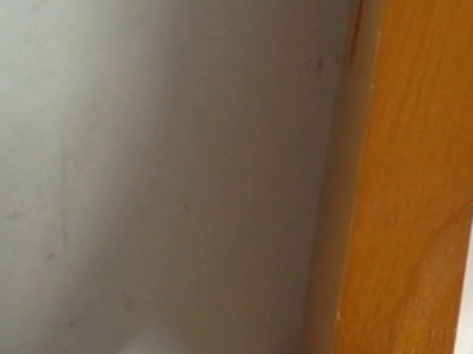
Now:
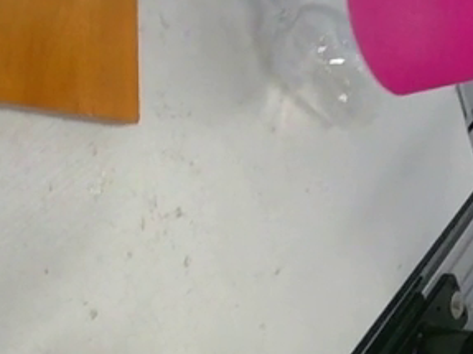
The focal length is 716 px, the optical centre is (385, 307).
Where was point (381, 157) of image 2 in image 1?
out of view
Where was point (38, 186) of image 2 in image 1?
out of view
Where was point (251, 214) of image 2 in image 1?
out of view
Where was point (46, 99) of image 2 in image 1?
out of view
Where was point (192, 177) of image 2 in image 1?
out of view
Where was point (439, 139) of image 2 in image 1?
out of view
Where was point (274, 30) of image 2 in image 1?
out of view
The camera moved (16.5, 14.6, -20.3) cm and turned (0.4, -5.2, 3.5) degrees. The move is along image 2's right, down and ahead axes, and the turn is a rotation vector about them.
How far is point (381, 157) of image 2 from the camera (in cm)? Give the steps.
Match in image 1: out of view, so can't triangulate
Depth: about 66.5 cm
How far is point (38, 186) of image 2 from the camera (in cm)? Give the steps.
Match in image 1: out of view, so can't triangulate
Depth: about 39.6 cm
